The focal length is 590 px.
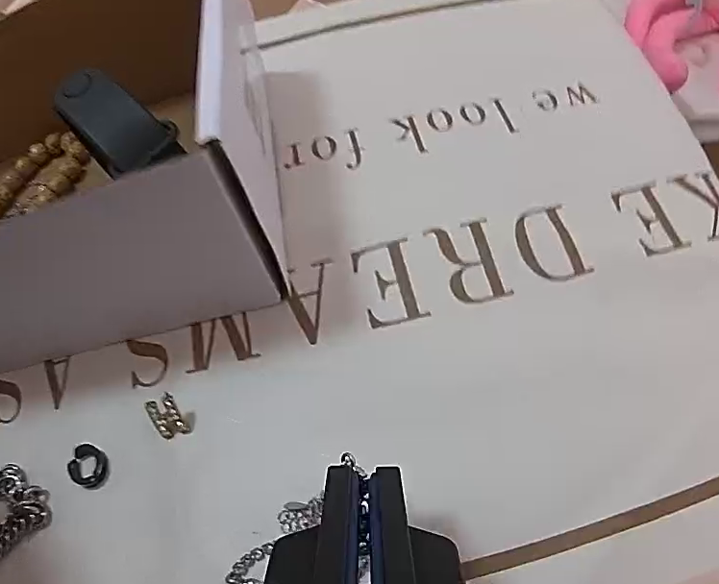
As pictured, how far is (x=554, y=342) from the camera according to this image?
166 millimetres

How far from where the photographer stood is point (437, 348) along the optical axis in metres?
0.170

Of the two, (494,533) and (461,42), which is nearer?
(494,533)

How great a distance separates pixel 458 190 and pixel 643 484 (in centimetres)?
11.1

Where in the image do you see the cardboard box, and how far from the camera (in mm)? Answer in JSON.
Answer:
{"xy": [30, 275], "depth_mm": 146}

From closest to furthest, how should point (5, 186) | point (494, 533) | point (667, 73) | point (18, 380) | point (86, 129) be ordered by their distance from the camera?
point (494, 533) → point (86, 129) → point (18, 380) → point (5, 186) → point (667, 73)

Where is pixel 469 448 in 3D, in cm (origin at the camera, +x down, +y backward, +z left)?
(4.2, -15.5, -3.0)

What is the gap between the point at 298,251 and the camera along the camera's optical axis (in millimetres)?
194

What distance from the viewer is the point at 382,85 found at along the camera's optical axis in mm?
229

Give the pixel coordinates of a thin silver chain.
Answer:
(298, 525)

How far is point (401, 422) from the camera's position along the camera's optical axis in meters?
0.161

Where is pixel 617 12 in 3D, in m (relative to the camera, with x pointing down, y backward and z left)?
(-0.338, -0.602, -0.304)

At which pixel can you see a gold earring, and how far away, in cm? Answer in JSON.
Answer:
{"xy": [169, 417], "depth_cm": 17.1}

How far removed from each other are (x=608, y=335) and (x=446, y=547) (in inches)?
3.81

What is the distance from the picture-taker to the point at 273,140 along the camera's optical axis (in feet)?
0.727

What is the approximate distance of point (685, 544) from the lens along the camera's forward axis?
0.132 meters

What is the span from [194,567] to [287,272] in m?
0.095

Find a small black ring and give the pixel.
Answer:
(88, 466)

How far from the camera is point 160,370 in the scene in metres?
0.180

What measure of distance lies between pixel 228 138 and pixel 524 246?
99mm

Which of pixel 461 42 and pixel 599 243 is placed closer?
pixel 599 243
